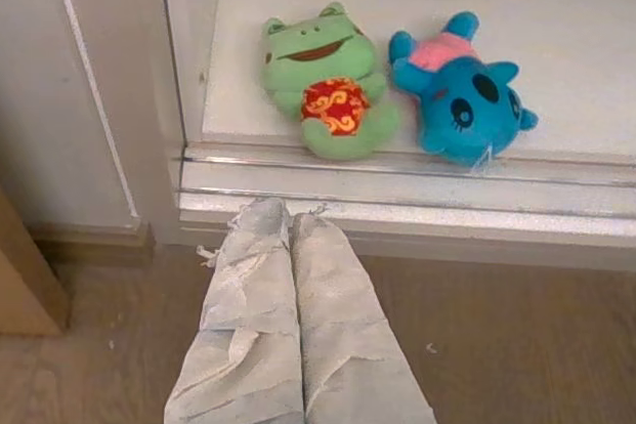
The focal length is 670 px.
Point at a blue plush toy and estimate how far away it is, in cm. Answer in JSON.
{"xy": [476, 115], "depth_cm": 68.0}
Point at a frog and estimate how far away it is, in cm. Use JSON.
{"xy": [322, 79], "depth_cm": 72.3}
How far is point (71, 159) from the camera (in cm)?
62.0
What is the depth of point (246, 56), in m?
0.83
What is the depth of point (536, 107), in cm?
78.6
